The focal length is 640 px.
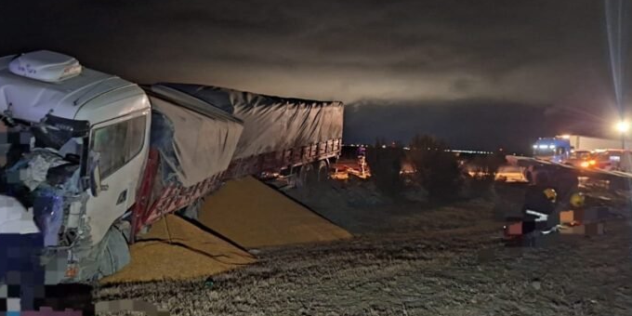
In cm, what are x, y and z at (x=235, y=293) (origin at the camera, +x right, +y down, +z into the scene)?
(-98, 165, 784)

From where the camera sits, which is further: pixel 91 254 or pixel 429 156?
pixel 429 156

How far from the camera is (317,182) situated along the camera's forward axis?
22918 millimetres

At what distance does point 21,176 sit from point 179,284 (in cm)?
251

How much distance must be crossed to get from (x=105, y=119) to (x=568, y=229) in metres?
9.38

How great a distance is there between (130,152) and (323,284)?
313 cm

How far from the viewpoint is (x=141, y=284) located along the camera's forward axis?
330 inches

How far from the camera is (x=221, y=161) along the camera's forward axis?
1352cm

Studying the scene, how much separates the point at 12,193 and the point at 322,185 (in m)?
16.2

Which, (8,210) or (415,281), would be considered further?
(415,281)

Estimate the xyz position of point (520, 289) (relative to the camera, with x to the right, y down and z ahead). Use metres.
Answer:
(2.65, 1.70, 8.25)

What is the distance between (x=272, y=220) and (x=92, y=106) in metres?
7.72

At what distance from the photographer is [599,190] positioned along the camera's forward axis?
23.9 m

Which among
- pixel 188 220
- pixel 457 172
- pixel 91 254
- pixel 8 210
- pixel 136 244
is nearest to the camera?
pixel 8 210

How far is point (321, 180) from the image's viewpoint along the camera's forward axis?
23541 mm

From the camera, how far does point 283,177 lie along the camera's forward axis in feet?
68.1

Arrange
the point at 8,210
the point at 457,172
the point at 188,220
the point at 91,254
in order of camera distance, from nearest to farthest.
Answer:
the point at 8,210
the point at 91,254
the point at 188,220
the point at 457,172

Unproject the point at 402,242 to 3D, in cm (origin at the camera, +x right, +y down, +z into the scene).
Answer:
(178, 173, 1315)

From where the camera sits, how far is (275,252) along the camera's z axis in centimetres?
1209

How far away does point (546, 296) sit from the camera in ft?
26.0

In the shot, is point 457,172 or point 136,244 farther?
point 457,172

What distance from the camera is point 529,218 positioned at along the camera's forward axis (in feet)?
42.5

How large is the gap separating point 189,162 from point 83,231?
3.64 m
